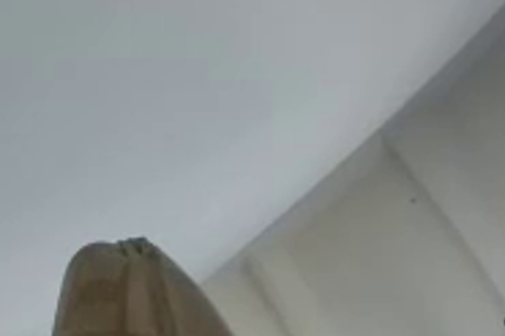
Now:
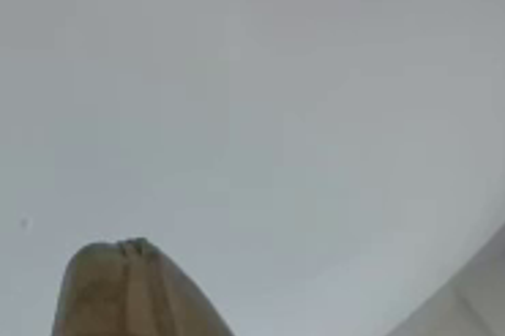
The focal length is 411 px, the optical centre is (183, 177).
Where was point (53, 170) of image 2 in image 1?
out of view
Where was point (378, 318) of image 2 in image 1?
[309, 165]
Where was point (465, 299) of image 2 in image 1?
[393, 148]
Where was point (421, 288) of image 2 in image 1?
[350, 136]
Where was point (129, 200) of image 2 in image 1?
[43, 58]
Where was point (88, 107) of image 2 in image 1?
out of view
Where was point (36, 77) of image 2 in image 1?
out of view
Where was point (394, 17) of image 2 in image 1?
out of view
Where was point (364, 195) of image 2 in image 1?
[290, 42]
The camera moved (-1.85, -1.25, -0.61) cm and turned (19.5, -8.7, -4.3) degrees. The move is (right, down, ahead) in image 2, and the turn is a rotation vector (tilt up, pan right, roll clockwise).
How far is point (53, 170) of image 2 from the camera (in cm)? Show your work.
Match in image 1: out of view, so can't triangulate
Depth by eye: about 42.6 cm
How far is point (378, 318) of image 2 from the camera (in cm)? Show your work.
Match in image 1: (309, 165)
Lens distortion: too large to triangulate
Depth by eye: about 129.6 cm
